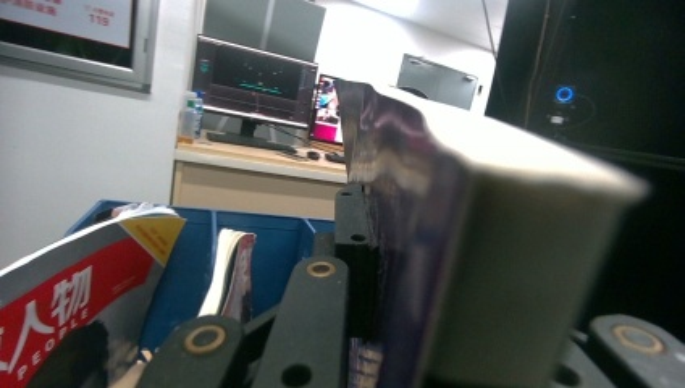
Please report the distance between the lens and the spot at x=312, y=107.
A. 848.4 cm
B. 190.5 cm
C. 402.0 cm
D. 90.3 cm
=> B. 190.5 cm
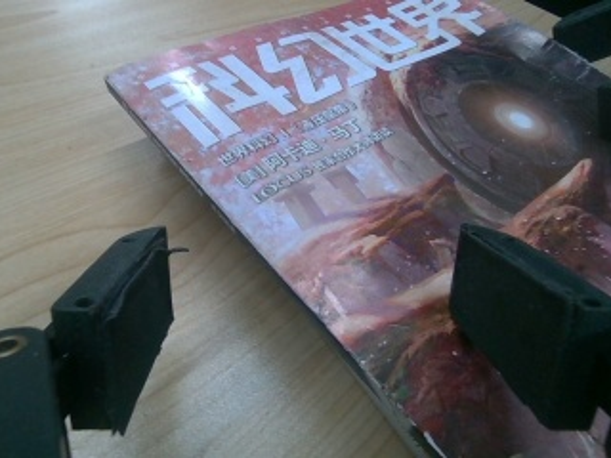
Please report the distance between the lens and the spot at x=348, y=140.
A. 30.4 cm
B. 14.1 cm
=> B. 14.1 cm
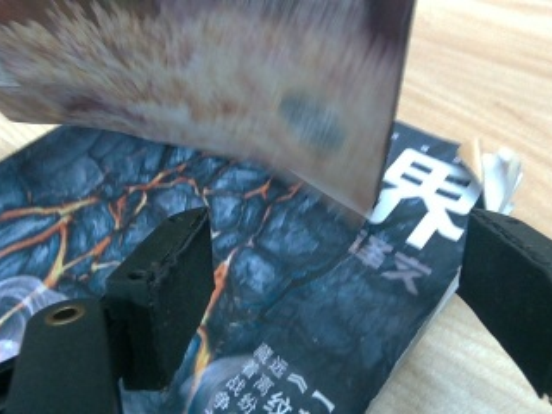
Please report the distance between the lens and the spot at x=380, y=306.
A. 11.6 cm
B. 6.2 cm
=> A. 11.6 cm
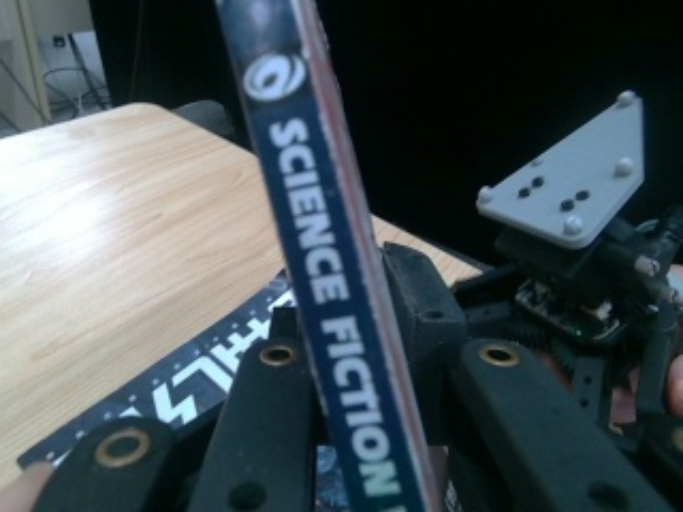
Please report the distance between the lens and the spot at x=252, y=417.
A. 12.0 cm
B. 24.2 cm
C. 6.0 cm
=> C. 6.0 cm
